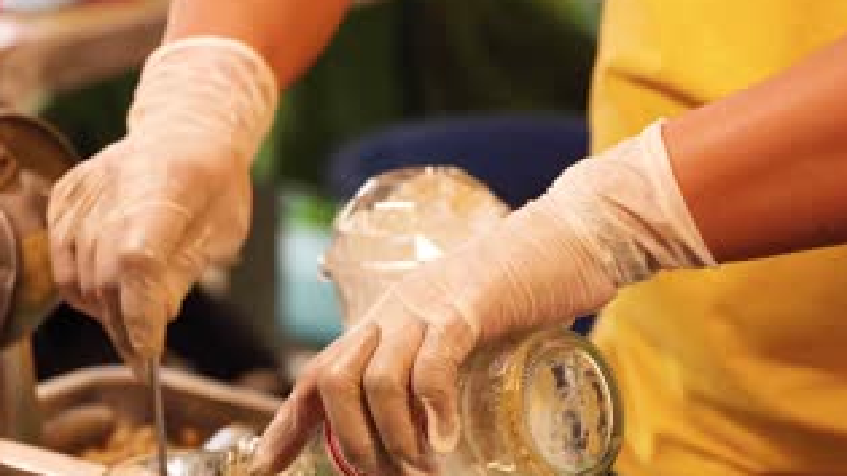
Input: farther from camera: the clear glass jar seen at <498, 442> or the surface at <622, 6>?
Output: surface at <622, 6>
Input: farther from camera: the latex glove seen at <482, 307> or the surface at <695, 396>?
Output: surface at <695, 396>
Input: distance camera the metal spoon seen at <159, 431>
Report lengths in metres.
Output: 1.50
